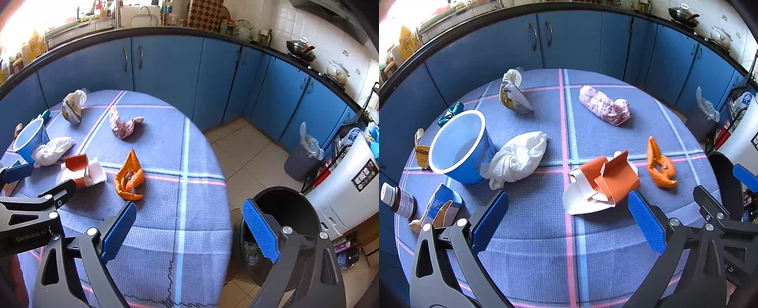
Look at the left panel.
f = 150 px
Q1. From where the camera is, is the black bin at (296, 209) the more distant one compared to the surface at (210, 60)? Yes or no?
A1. no

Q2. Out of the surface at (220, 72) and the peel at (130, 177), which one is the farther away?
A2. the surface at (220, 72)

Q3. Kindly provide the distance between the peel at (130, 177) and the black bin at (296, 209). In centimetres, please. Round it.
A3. 35cm

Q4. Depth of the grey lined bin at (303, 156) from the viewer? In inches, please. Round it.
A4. 32in

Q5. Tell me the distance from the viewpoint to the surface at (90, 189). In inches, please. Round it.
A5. 6in

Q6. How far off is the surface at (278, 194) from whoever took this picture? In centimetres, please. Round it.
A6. 27cm

